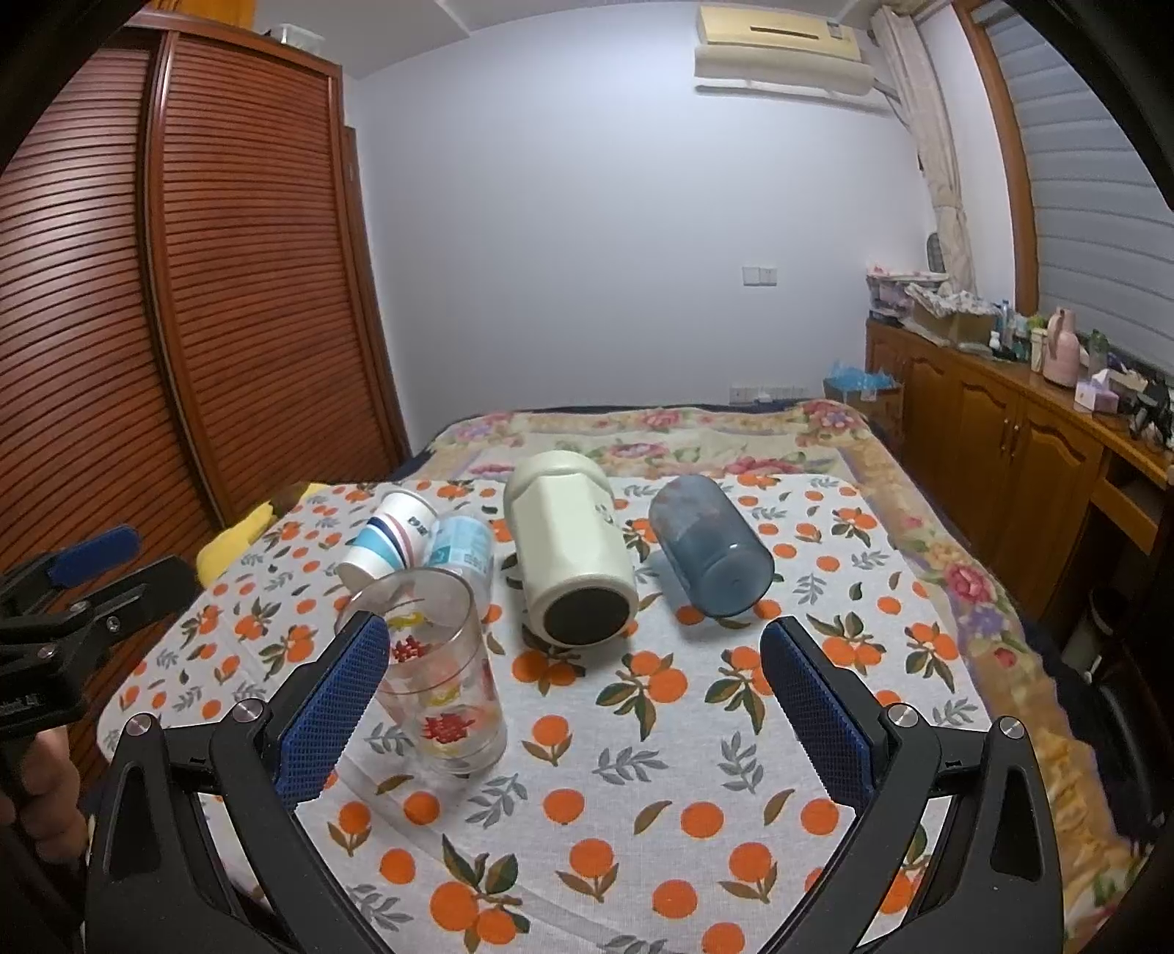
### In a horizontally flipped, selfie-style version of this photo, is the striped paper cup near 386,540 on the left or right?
right

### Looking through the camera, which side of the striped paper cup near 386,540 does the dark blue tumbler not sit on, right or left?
left

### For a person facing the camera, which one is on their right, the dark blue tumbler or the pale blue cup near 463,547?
the pale blue cup

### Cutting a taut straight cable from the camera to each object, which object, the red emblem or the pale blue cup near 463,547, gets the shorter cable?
the red emblem

